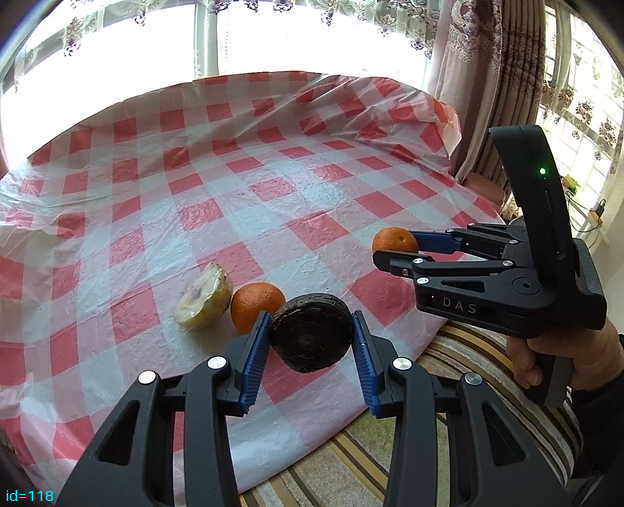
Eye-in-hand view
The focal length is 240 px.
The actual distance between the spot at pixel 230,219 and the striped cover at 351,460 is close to 28.3cm.
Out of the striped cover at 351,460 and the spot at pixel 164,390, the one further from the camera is the striped cover at 351,460.
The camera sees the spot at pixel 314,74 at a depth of 53.4cm.
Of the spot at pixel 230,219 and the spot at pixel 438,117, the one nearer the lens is the spot at pixel 230,219.
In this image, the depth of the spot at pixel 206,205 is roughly 30.7cm.
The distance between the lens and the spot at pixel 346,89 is 48.8cm.
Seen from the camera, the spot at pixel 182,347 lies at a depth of 17.1cm.
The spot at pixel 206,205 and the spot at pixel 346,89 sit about 45.6cm from each other.
